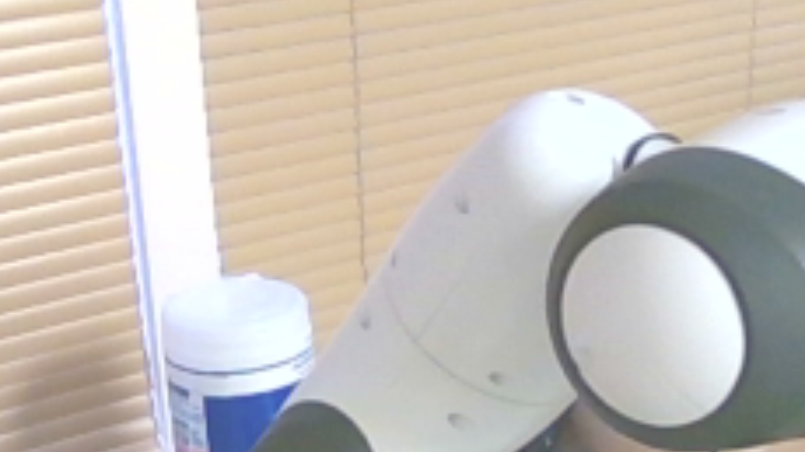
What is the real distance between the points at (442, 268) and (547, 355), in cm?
5.8
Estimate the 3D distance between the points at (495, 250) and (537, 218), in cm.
2.3
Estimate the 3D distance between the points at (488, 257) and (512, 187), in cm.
3.1
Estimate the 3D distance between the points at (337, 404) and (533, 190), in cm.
13.9
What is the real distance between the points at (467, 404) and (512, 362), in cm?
3.2
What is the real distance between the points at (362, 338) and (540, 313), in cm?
9.4
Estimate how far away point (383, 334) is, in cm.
61.3
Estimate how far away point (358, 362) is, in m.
0.62
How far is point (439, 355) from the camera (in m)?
0.59
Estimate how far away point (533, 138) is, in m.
0.55
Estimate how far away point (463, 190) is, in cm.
57.5
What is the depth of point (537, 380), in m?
0.59
